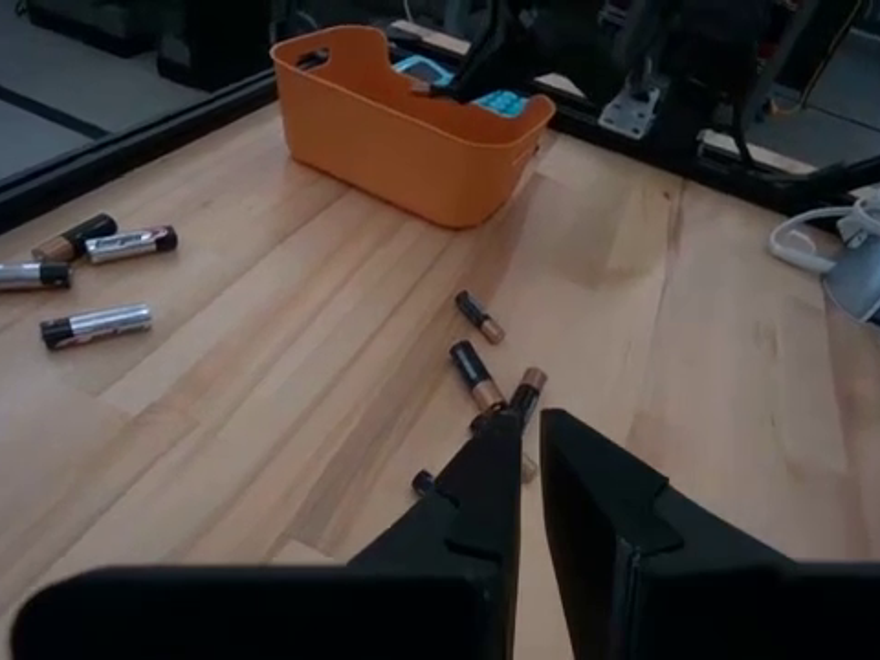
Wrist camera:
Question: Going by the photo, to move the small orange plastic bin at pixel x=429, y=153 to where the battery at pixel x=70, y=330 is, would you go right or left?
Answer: left

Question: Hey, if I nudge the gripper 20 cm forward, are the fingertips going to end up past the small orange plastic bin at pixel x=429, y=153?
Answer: no

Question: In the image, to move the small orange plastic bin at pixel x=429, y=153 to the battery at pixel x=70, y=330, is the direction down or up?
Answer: down

